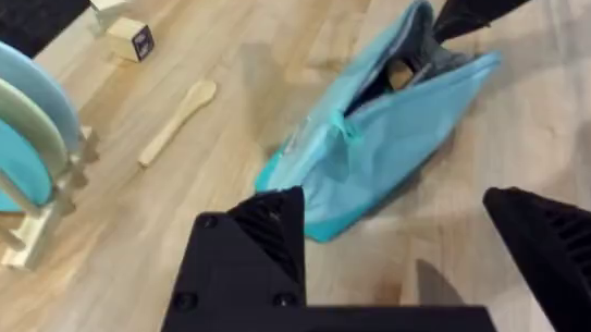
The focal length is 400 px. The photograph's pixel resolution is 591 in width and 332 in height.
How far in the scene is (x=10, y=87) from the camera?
0.25 metres

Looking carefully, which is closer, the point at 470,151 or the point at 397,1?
the point at 470,151

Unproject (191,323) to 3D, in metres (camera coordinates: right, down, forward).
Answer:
(-0.029, 0.044, 0.111)

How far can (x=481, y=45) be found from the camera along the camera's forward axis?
17.86 inches

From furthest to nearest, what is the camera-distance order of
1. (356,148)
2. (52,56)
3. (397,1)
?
(397,1) → (52,56) → (356,148)

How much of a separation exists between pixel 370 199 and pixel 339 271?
2.31 inches

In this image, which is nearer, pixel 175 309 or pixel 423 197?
pixel 175 309

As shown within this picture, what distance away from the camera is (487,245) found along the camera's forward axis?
30.7cm

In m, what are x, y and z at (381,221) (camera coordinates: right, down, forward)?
(0.069, 0.045, 0.317)

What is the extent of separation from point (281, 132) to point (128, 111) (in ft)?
0.48

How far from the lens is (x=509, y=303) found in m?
0.28

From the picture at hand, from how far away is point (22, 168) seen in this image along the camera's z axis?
0.26 metres

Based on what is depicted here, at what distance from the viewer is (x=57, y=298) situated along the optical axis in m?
0.28

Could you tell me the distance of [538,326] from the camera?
0.27 m

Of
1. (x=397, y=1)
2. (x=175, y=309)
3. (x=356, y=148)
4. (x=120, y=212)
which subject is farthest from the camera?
(x=397, y=1)

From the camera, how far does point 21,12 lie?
1.90 metres

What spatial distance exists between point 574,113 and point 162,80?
418mm

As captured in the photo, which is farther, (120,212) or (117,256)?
(120,212)

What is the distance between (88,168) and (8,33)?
1.93 metres

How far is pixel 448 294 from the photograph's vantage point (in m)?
0.28

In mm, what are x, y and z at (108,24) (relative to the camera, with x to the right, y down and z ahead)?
(-204, -155, 439)

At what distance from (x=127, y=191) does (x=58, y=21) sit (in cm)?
194.0

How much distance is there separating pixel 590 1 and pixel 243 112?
49.2 cm
